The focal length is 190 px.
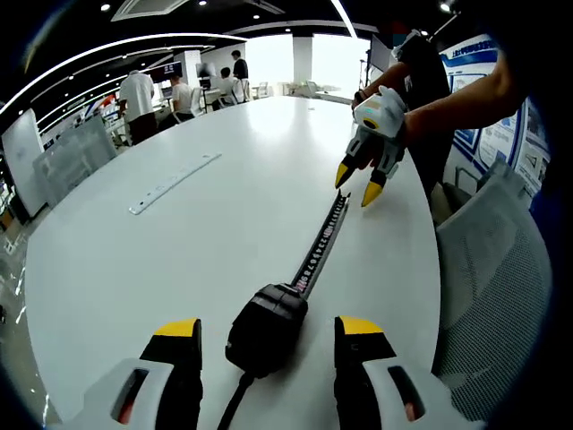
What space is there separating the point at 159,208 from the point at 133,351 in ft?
0.905

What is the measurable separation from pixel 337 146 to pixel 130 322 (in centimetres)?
67.3

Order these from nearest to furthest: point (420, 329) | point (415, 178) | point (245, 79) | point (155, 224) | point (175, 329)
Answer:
point (175, 329) < point (420, 329) < point (155, 224) < point (415, 178) < point (245, 79)

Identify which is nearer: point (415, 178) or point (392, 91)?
point (392, 91)

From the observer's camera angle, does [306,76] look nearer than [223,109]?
No

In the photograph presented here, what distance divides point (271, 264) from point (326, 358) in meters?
0.138

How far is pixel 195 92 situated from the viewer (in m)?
2.604

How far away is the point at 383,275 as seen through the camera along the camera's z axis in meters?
0.231

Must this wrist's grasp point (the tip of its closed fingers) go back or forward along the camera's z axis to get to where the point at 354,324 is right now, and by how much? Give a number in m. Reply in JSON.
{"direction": "back", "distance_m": 0.027}

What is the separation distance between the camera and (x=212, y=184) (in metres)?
0.389

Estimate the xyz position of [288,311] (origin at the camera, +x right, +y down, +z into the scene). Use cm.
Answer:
(1.0, 6.2, 12.9)

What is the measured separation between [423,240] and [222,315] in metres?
0.353

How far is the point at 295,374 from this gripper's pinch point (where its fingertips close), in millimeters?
99

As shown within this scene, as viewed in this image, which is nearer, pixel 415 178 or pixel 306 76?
pixel 415 178

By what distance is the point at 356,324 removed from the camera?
3.47 inches

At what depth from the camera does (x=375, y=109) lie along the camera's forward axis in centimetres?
21.2

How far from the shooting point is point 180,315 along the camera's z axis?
0.192 meters

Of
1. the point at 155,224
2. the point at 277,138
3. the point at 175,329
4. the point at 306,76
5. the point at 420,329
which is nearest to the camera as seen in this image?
the point at 175,329

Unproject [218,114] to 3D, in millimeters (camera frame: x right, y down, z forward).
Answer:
(-350, -684, 977)

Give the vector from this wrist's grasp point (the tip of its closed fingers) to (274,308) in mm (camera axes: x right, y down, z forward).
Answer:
(-4, 0, 13)

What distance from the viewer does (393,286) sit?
21.7 cm

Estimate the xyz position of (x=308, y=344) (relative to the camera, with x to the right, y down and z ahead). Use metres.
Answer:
(0.035, 0.126, 0.174)

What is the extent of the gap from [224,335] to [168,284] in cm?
10.6

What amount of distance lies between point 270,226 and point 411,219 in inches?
11.14

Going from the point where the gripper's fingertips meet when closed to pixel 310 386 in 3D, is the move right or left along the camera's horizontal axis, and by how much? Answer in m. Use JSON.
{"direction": "right", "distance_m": 0.031}

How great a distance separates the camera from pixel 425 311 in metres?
0.183

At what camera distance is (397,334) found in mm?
169
